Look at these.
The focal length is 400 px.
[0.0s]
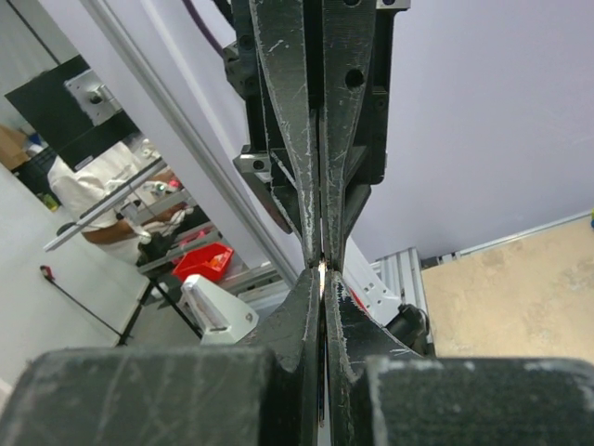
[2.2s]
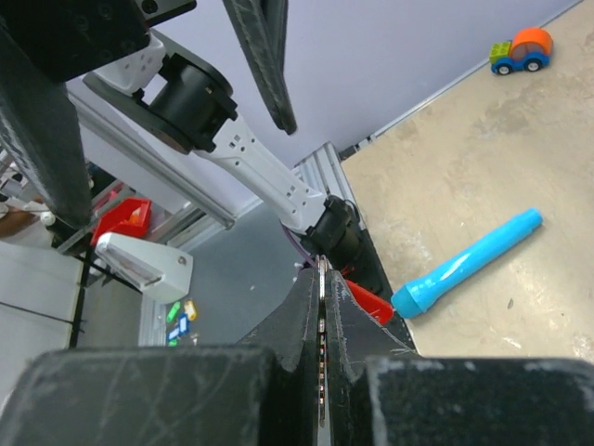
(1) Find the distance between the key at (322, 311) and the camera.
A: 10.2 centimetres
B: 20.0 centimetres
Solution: A
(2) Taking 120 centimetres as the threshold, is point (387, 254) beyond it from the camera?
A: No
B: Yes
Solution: A
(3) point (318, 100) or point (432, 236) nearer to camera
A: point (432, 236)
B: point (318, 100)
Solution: A
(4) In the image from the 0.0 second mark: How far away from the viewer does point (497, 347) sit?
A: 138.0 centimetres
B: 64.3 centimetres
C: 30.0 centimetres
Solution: B
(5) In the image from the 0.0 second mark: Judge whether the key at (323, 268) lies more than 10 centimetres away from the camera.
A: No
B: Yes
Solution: B
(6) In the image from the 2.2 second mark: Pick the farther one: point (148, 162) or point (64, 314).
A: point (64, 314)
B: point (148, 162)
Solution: A
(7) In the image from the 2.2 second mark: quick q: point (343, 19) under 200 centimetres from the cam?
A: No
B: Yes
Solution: B
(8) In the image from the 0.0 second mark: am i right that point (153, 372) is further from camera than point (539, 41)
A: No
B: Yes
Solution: A
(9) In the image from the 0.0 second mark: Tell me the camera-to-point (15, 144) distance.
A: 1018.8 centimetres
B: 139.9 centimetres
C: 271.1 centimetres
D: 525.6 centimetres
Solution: C
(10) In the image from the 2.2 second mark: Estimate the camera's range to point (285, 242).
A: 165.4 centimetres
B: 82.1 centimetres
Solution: B
